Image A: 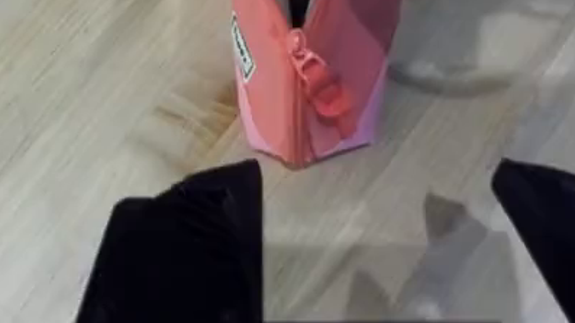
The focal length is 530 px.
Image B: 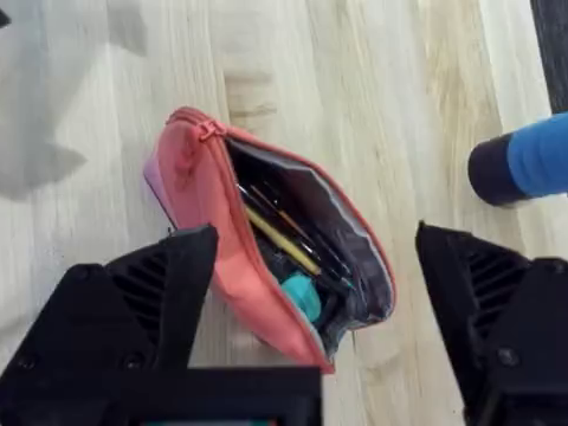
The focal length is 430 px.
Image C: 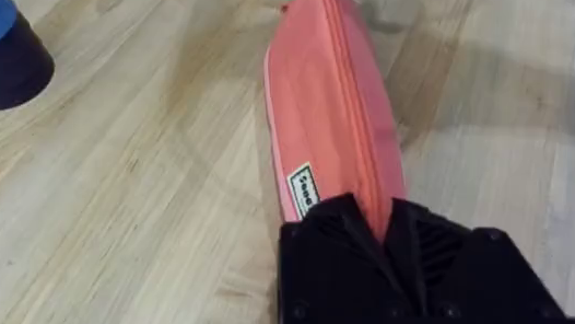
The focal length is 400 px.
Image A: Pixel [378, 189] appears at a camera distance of 31.8 cm.
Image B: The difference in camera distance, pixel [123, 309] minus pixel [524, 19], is -36.2 cm.
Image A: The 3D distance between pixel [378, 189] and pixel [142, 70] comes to 16.6 cm.
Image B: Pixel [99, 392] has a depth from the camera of 12.4 cm.
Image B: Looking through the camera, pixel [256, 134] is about 39.7 cm away.
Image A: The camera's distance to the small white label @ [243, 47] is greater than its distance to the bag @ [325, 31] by 4.5 cm.
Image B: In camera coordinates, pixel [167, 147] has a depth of 32.5 cm.
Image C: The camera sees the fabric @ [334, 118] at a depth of 20.7 cm.
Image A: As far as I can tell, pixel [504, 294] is 30.7 cm from the camera.
